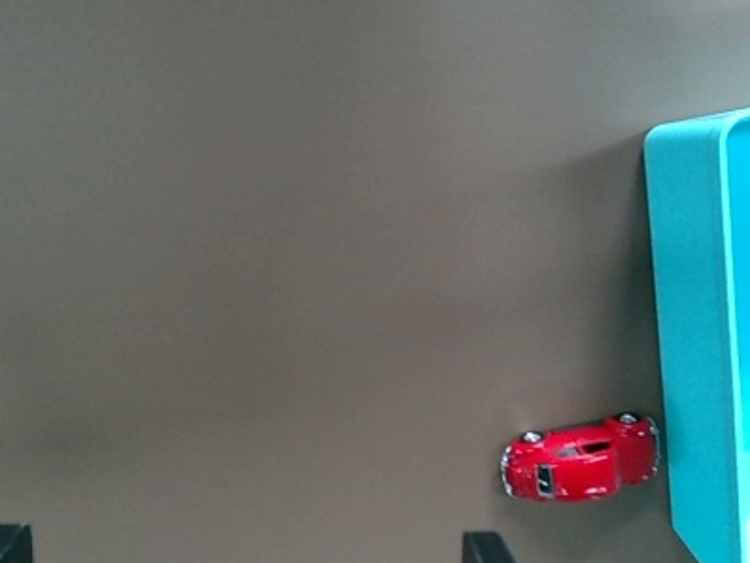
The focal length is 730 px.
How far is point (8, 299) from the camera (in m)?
0.384
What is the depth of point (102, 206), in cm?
37.6
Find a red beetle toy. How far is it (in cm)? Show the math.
Position in the image: (588, 460)
Edge pixels: (501, 477), (658, 446)
Apparent size = sqrt((658 - 501)**2 + (477 - 446)**2) = 160 px
Real size ~ 8.7 cm
Distance = focal length * real size / apparent size = 730 * 8.7 / 160 = 39.7 cm
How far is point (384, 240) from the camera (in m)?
0.389
